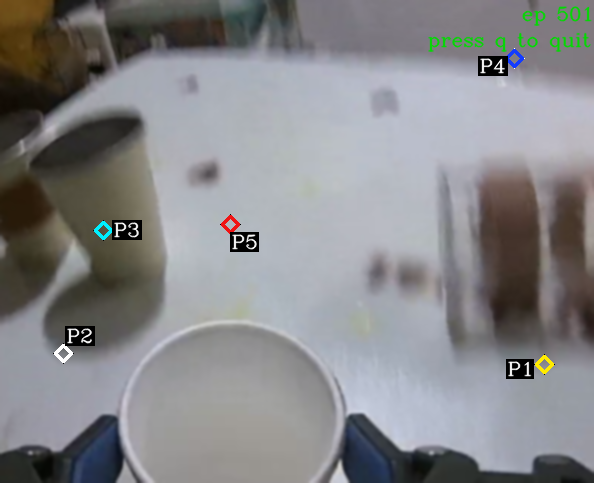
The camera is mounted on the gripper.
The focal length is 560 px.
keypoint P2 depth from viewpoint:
35 cm.
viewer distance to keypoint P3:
36 cm.
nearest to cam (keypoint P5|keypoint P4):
Keypoint P5.
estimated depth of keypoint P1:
29 cm.
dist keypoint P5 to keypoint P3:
11 cm.
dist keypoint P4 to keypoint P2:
114 cm.
